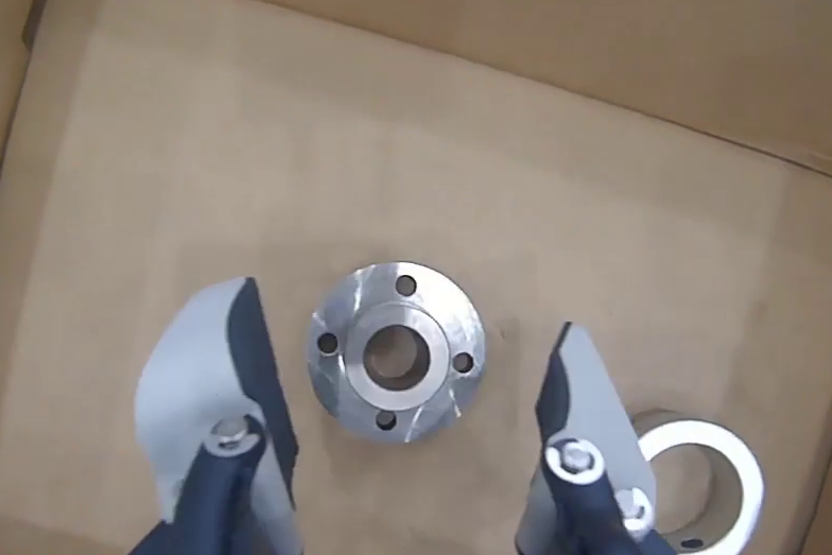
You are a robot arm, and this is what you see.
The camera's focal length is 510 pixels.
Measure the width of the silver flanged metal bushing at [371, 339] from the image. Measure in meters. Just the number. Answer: 0.055
